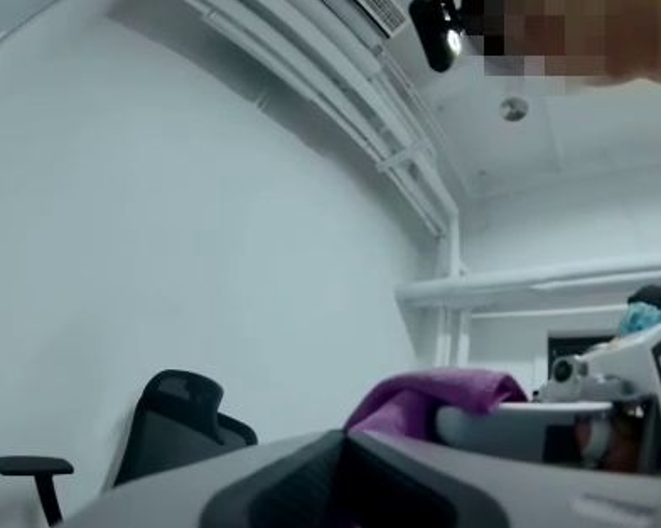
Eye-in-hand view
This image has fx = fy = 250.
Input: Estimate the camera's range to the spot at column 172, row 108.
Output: Around 125.6 centimeters
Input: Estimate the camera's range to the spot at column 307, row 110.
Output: Around 192.7 centimeters
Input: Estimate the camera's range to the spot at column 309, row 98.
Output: Around 158.0 centimeters
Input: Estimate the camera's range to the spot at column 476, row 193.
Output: Around 255.3 centimeters
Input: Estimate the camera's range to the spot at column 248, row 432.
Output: Around 70.3 centimeters
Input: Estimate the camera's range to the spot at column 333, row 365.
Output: Around 151.2 centimeters
